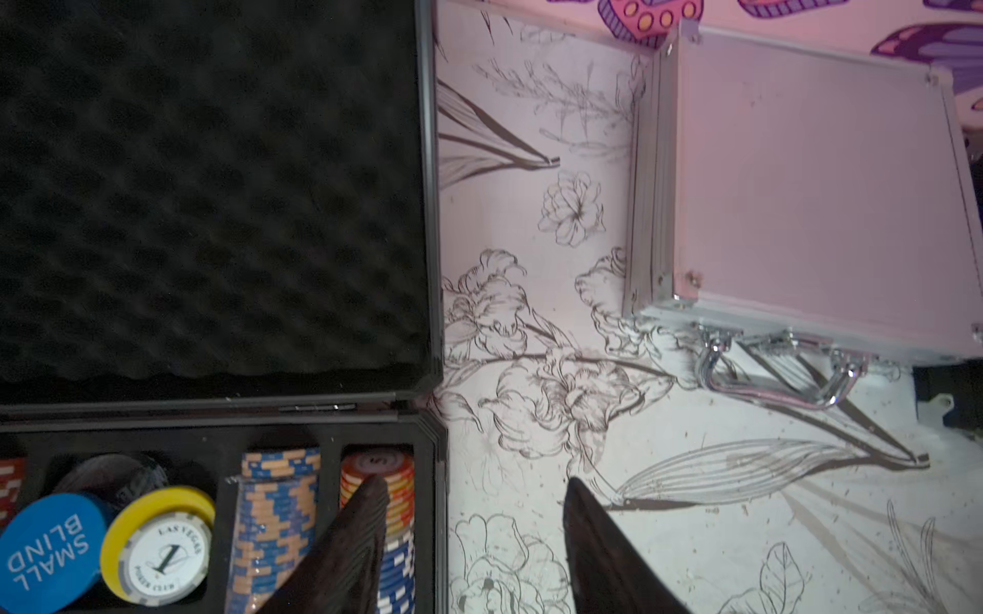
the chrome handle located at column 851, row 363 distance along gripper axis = 13.4 centimeters
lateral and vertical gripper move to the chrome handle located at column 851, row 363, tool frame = Right 26.3 centimeters, down 5.7 centimeters
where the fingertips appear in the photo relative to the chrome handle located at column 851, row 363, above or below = Below
